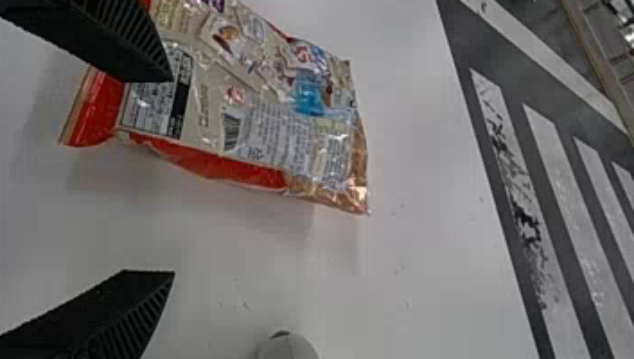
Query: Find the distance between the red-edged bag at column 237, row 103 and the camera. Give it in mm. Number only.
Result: 270
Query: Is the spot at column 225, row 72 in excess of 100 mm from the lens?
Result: yes
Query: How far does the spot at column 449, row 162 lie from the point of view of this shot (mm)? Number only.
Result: 506
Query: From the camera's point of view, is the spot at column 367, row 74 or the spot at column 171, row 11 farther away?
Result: spot at column 367, row 74
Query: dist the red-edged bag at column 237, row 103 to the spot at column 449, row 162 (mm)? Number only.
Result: 328
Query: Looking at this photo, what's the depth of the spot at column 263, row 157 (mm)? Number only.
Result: 270
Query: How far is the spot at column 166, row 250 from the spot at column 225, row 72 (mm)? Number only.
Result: 126
